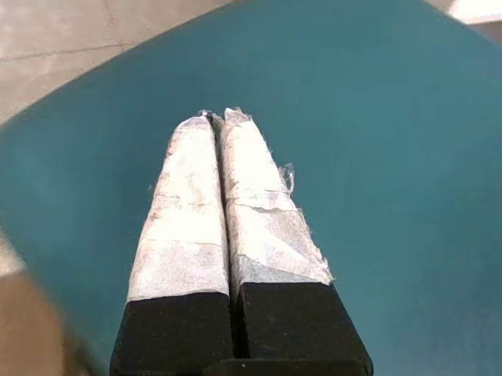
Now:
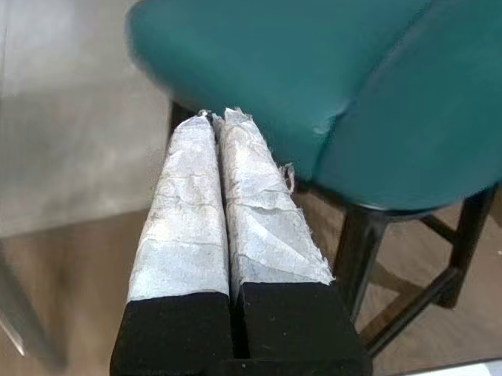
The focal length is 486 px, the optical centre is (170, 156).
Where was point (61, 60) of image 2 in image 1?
out of view
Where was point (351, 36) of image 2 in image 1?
[357, 283]
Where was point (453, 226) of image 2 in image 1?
hidden
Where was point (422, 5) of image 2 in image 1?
[461, 203]
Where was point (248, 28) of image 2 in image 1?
hidden
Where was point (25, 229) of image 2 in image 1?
out of view
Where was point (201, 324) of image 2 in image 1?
on the gripper
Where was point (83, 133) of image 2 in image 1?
out of view
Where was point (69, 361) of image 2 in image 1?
out of view
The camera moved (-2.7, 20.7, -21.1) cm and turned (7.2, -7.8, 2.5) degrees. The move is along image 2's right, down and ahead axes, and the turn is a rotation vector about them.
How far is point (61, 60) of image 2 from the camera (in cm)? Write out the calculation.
Match in image 1: out of view, so can't triangulate
Depth by eye ≈ 158.0 cm
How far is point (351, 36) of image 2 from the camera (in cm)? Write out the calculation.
Match in image 1: (357, 283)
Lens distortion: small
With the camera's turn undone = (357, 283) rotated by (-7.2, 7.8, -2.5) degrees = (456, 351)
Disparity in y = 351 - 36 = 315 px
Pixels from centre = 351 - 156 = 195 px
Depth = (focal length * move down - pixels from centre * move ahead) / disparity = (486 * 20.7 - 195 * (-21.1)) / 315 = (10060.2 - (-4114.5)) / 315 = 14174.7 / 315 = 45.0 cm
